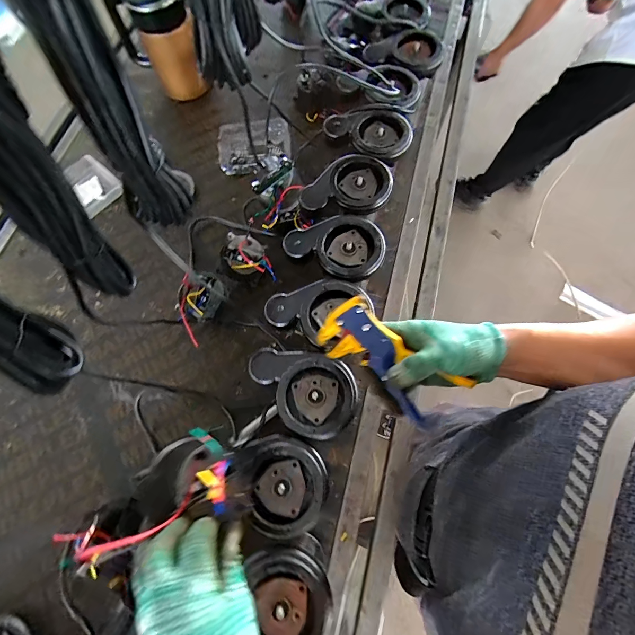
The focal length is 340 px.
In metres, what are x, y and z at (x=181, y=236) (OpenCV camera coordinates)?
(-0.309, -0.183, 0.762)

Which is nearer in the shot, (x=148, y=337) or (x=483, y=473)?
(x=483, y=473)

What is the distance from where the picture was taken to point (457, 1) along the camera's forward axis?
0.97 metres

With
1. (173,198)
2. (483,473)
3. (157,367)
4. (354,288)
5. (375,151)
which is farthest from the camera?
(157,367)

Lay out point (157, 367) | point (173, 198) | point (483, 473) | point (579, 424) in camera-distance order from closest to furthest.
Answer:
point (579, 424)
point (483, 473)
point (173, 198)
point (157, 367)

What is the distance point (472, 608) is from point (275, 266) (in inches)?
24.40

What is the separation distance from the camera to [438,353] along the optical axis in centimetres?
33.2

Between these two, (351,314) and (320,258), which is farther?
(320,258)

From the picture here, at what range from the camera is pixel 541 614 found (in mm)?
198

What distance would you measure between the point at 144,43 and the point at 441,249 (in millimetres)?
873

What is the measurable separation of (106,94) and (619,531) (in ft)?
1.55

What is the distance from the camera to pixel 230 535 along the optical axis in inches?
12.53

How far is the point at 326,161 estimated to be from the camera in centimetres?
78.4

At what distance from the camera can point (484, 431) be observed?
15.65 inches

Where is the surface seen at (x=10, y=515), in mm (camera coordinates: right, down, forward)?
(-545, 352, 598)

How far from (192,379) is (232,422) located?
12.5cm

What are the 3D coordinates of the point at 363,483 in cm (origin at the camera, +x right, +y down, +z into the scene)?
(8.2, 29.6, 60.0)

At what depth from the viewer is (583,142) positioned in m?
1.70

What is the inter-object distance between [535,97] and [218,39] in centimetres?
242.5

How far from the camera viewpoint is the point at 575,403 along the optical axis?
26.8 cm

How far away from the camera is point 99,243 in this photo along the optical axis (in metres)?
0.34

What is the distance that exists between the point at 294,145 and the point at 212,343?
50.8cm

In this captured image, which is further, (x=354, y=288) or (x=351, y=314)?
(x=354, y=288)
